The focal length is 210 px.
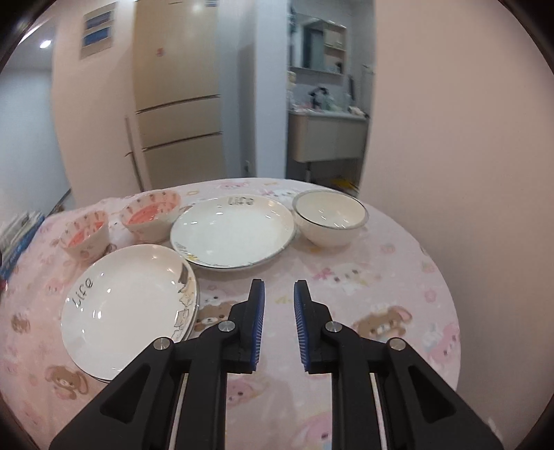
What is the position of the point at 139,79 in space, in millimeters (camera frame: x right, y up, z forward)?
(-778, 857, 782)

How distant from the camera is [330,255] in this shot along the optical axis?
1.071ft

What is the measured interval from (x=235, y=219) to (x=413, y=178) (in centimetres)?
43.2

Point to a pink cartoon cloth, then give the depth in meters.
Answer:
(381, 277), 0.288 meters

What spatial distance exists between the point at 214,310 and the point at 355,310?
177mm

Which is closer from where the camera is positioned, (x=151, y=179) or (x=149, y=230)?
(x=149, y=230)

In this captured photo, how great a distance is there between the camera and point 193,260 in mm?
287

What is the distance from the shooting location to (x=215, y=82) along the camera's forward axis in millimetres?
998

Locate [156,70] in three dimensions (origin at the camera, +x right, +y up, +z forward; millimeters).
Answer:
(-678, 907, 798)

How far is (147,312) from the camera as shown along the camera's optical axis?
0.224m

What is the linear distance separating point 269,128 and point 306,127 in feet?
0.968

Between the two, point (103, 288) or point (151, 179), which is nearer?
point (103, 288)

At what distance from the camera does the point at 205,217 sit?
390 mm

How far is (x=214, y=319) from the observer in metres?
0.233

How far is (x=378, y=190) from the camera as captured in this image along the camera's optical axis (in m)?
0.560

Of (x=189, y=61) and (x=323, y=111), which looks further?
(x=323, y=111)

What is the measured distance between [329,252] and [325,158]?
62.41 inches

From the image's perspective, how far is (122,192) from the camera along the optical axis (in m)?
1.475
